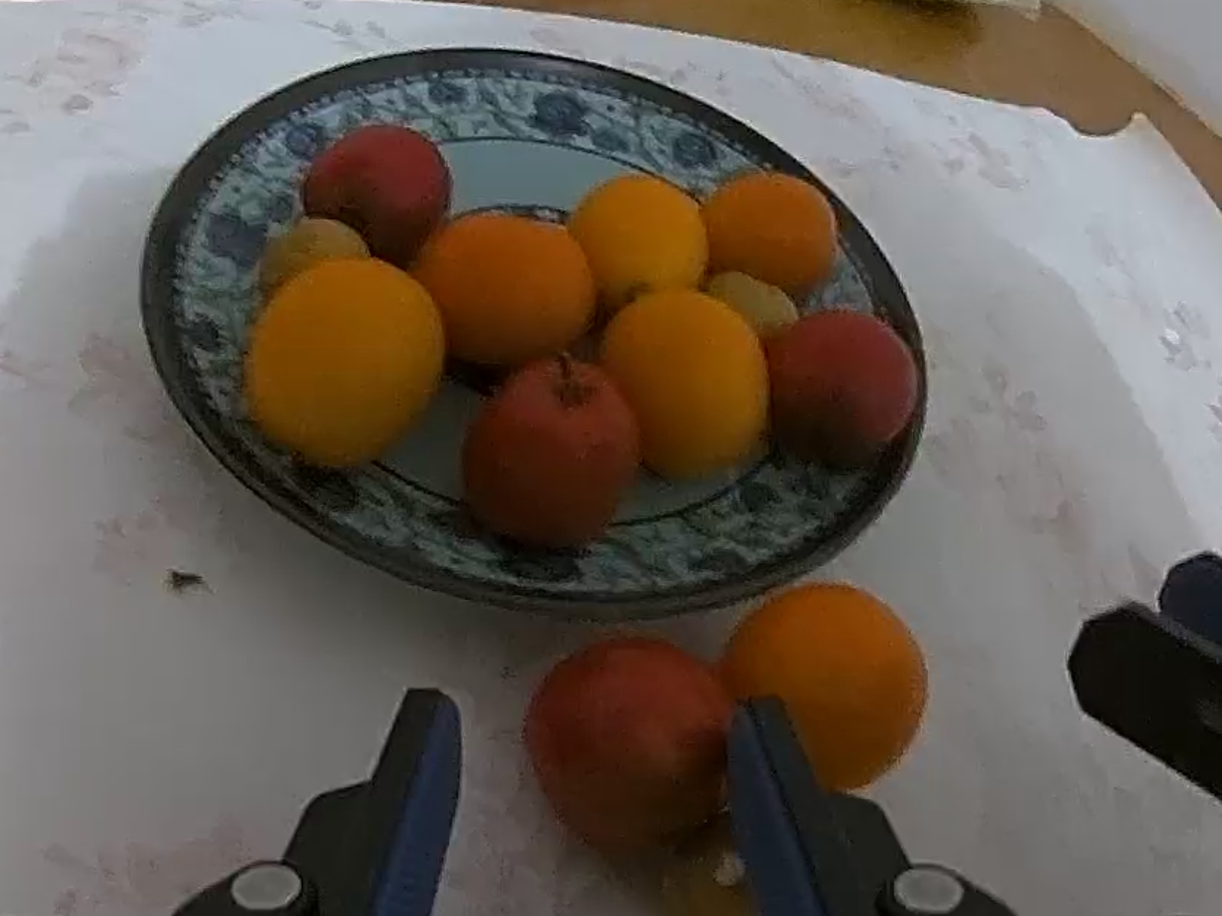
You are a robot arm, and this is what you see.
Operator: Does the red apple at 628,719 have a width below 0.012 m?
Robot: No.
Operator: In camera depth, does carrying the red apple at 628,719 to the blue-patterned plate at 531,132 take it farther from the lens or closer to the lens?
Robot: farther
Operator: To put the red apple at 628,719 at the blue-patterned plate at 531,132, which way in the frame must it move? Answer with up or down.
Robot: up
